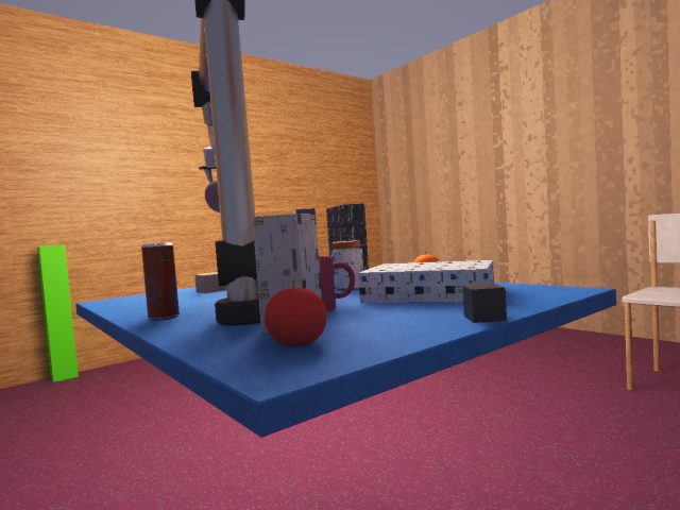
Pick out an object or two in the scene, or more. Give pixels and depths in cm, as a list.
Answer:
- box (285, 255): 61.4 cm
- can (160, 281): 78.7 cm
- jar (350, 257): 100.0 cm

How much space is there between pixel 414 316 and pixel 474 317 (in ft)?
0.328

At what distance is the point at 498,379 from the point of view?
98.86 inches

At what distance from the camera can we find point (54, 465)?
1865mm

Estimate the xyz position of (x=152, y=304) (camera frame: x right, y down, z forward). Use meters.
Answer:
(-0.325, 0.086, 0.789)

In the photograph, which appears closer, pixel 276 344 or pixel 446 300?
pixel 276 344

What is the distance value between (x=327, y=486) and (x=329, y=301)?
108.7cm

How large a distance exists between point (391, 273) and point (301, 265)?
242 mm

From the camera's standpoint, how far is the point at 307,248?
25.51 inches

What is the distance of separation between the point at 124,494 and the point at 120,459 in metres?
0.302

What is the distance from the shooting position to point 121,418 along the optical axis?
2.329 metres

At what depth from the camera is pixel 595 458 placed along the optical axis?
1642 mm

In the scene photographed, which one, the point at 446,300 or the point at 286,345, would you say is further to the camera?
the point at 446,300

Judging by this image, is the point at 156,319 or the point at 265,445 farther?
the point at 265,445

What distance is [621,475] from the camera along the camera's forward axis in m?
1.526

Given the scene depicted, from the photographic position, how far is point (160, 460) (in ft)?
6.064

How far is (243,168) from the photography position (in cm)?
72.8

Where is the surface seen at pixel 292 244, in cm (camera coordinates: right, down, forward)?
(-6.4, -1.4, 61.1)
